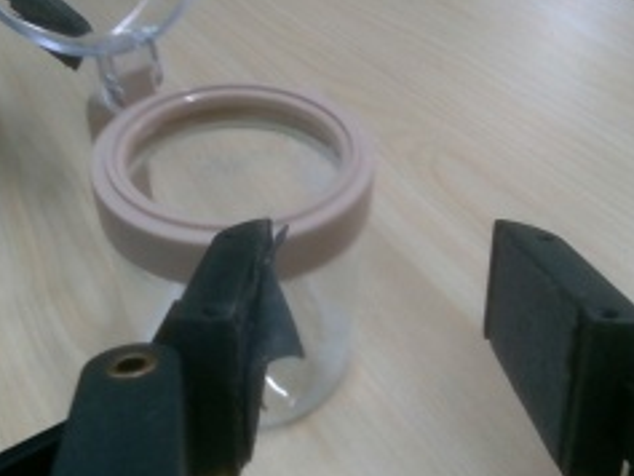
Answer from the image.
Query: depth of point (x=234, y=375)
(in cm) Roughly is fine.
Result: approx. 7 cm
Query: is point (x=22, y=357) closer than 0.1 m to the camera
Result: no
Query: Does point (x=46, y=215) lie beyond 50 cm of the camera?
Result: no
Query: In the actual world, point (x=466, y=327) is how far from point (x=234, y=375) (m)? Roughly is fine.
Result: approx. 0.19 m
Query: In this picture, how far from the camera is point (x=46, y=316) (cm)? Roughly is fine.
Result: approx. 24 cm
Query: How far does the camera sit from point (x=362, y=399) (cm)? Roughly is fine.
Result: approx. 22 cm
